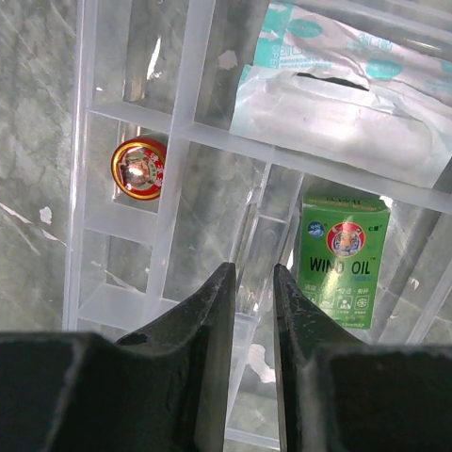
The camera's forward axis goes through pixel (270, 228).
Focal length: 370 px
[request] Describe the white pouch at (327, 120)'s position with the gripper's fingertips as the reference point: three values x, y, z in cm, camera axes x right, y down, z forward.
[reply] (1.9, -5.8, -1.5)
